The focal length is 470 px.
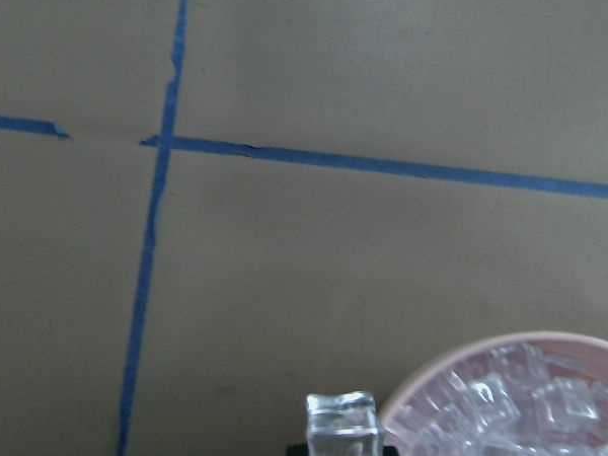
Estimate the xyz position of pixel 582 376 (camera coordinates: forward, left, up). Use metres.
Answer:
(0.265, -0.157, -0.084)

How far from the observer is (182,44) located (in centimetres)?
35.7

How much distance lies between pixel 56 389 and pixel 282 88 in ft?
0.916

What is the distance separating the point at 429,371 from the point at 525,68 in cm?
23.5

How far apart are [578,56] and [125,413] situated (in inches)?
16.73

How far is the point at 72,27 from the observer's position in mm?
360

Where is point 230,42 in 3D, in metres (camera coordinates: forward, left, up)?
(0.355, 0.056, 0.143)

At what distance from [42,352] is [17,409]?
46 millimetres

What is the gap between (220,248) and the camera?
346 millimetres

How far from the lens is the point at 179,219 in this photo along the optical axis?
1.142 feet

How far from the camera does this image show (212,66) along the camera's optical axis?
0.355 m

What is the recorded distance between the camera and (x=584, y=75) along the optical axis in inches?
13.55

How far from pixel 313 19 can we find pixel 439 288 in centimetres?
22.2

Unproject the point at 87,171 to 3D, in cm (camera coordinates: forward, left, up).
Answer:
(35.2, 16.4, 4.3)

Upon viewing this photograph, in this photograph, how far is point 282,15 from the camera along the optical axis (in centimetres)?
35.6

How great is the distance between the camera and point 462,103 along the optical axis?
1.136 ft

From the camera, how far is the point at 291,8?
356 millimetres

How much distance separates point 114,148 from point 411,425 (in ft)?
0.926
